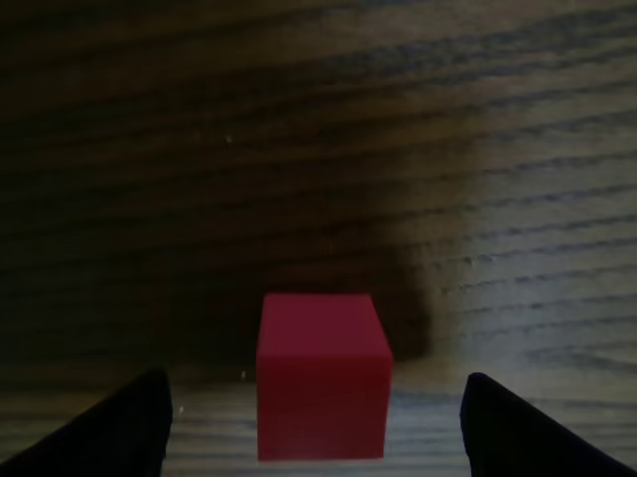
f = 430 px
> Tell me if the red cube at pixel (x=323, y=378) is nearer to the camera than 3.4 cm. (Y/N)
N
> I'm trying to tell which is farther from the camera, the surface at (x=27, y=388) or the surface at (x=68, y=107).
the surface at (x=27, y=388)
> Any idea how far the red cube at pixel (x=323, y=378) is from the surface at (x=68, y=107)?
7.6 cm
